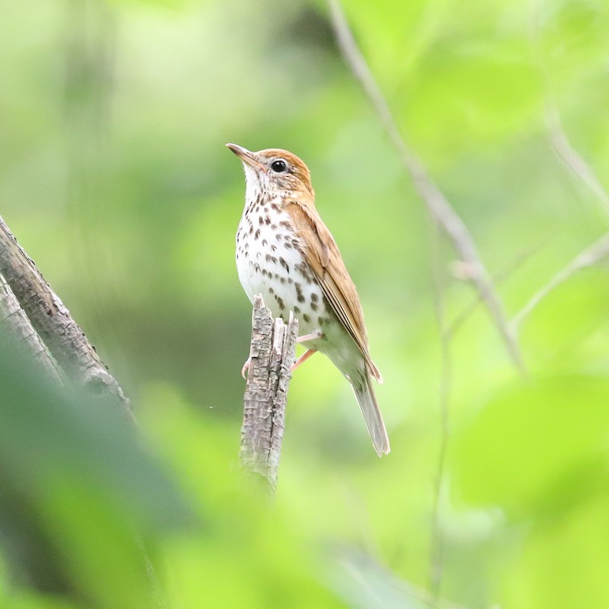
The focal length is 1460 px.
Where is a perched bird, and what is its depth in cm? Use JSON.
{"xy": [305, 272], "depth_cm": 78.8}
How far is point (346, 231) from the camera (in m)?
0.946
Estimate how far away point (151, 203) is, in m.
1.039
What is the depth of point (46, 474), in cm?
29.4
